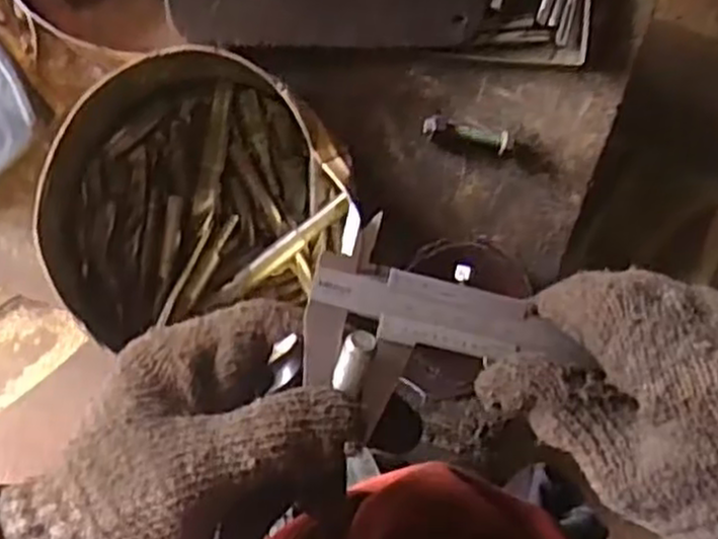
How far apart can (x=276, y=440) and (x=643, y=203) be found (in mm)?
1091

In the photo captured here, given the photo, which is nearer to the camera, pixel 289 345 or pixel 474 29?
pixel 289 345

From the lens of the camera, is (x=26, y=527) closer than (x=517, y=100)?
Yes

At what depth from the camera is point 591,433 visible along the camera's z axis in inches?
11.03

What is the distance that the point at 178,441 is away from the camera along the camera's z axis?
0.270 meters

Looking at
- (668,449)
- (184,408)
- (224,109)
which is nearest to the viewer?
(668,449)

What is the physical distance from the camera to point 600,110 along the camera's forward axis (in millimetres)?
538

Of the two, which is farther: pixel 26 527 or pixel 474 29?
pixel 474 29

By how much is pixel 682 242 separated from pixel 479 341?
3.285ft

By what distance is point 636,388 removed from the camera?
259mm

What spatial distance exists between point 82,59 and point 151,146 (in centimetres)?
7.5

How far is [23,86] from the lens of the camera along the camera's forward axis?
0.492 metres

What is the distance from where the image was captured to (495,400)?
290mm

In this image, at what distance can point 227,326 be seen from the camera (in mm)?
299

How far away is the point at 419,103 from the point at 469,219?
87 millimetres

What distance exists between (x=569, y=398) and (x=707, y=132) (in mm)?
1050

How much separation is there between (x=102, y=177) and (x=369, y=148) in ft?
0.585

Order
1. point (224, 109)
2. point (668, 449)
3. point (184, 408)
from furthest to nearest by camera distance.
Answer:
1. point (224, 109)
2. point (184, 408)
3. point (668, 449)

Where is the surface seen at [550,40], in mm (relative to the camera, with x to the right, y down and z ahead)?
(132, -158, 529)

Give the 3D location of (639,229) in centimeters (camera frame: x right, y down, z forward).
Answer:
(45.3, -6.5, 124.1)

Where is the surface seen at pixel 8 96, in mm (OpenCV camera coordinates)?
(-227, -112, 498)

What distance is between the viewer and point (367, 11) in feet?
1.629

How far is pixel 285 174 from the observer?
50.8cm
